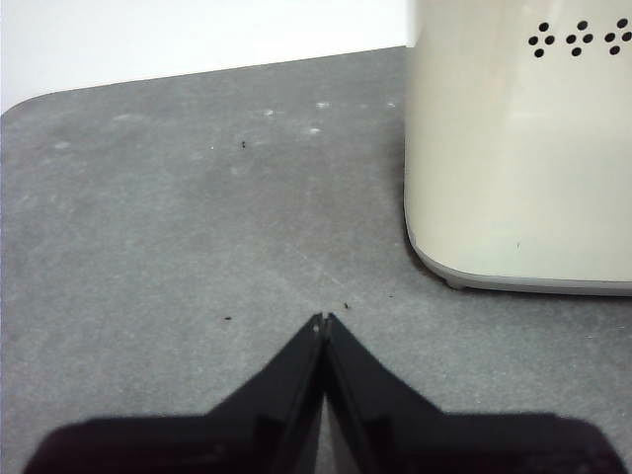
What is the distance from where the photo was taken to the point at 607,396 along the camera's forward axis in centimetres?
20.7

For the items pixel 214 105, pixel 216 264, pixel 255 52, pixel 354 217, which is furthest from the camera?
pixel 255 52

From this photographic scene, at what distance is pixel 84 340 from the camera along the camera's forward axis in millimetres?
272

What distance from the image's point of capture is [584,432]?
0.054 m

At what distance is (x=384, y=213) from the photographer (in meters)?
0.341

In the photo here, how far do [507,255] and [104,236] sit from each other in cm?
29.8

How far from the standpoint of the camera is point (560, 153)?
0.631 feet

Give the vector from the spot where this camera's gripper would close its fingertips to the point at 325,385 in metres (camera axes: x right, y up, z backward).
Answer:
(0.000, -0.009, 0.007)

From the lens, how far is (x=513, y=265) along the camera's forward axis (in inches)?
9.25

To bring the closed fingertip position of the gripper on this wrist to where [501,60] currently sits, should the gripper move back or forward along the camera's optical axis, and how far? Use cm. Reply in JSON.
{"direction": "forward", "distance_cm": 5.4}

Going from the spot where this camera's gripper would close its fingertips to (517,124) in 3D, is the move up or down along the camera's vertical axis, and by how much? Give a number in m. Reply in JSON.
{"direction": "up", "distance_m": 0.077}

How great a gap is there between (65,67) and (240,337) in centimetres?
59.0

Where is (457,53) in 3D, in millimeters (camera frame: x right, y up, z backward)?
(55, 76, -185)

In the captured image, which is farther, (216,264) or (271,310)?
(216,264)

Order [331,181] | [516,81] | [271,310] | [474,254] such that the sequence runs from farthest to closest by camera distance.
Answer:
[331,181] → [271,310] → [474,254] → [516,81]

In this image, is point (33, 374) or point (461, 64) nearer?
point (461, 64)

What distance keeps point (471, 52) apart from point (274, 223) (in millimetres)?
203

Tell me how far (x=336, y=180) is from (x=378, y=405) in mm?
319

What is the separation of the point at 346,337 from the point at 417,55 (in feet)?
0.499

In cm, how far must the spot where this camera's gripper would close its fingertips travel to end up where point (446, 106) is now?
13.1

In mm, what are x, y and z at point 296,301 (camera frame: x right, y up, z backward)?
(-16, -40, -278)

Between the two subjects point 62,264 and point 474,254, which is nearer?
point 474,254

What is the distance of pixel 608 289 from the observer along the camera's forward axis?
9.39 inches

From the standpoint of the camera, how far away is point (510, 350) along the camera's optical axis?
0.232 meters

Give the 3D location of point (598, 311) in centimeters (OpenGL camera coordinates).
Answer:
(15.0, -4.0, -24.5)

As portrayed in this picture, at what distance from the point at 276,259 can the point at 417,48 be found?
165 mm

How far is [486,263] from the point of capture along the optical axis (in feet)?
0.785
